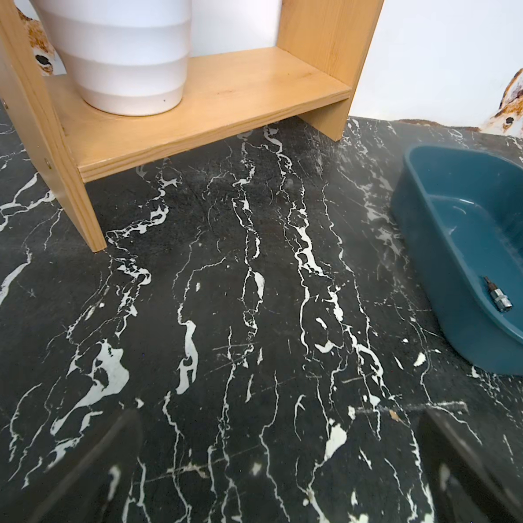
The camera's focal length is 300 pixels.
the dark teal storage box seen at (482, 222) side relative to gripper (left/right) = right
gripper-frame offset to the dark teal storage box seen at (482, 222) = 25.5 cm right; 4.4 cm down; 29.0 cm forward
